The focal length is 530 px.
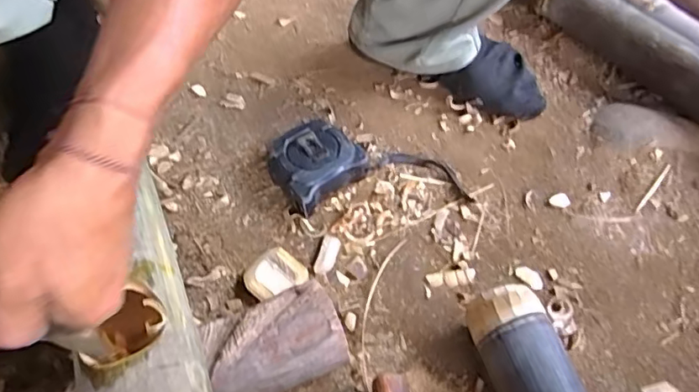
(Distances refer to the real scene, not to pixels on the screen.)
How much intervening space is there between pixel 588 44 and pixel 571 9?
1.88 inches

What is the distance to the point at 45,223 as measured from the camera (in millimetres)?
233

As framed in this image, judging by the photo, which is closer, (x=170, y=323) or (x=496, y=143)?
(x=170, y=323)

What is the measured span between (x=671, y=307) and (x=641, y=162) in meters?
0.154

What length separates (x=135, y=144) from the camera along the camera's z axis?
0.249 metres

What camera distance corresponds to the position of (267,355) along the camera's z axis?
0.395 m

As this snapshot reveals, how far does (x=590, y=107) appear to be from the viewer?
592mm

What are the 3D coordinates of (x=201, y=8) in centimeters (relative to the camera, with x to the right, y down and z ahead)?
(-7.6, -9.6, 27.2)

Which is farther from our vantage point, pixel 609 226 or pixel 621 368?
pixel 609 226

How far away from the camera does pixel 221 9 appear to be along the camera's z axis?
284 millimetres

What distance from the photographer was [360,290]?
0.479 metres

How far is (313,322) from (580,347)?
0.229 metres

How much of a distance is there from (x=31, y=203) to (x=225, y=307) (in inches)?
10.30

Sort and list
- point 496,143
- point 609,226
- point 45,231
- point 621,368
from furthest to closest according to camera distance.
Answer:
point 496,143, point 609,226, point 621,368, point 45,231

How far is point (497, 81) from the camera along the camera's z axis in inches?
22.87

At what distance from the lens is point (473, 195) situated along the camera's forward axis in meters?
0.531

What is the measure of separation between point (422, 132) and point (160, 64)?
371mm

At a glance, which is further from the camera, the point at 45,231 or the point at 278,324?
the point at 278,324

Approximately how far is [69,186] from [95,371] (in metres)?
0.141

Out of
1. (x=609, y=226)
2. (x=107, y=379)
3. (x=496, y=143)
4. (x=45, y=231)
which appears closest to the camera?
(x=45, y=231)

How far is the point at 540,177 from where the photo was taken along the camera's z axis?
547 millimetres

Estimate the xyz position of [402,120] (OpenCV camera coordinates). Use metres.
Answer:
(0.060, -0.085, 0.593)

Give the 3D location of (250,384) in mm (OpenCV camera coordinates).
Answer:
(-73, 140, 392)
